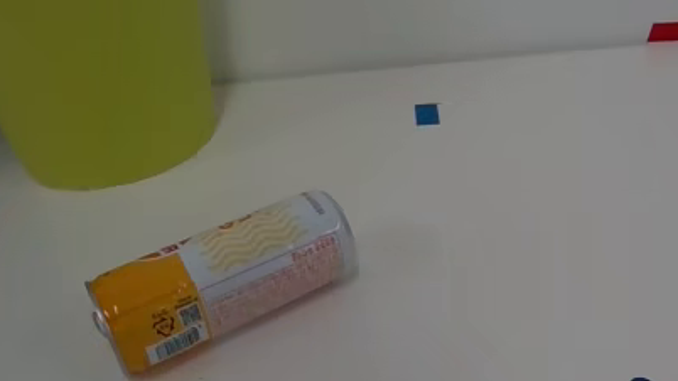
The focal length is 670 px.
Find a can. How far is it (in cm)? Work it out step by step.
Position in the image: (220, 279)
Edge pixels: (104, 332), (350, 229)
Span in the image = sqrt((350 - 104)**2 + (332 - 229)**2) = 267 px
Actual span ~ 13.2 cm
Distance = focal length * actual span / span in the image = 670 * 13.2 / 267 = 33.1 cm
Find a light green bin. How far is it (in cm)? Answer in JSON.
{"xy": [96, 4], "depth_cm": 41.1}
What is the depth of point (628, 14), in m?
0.621
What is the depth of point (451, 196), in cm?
44.7
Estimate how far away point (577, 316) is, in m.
0.347
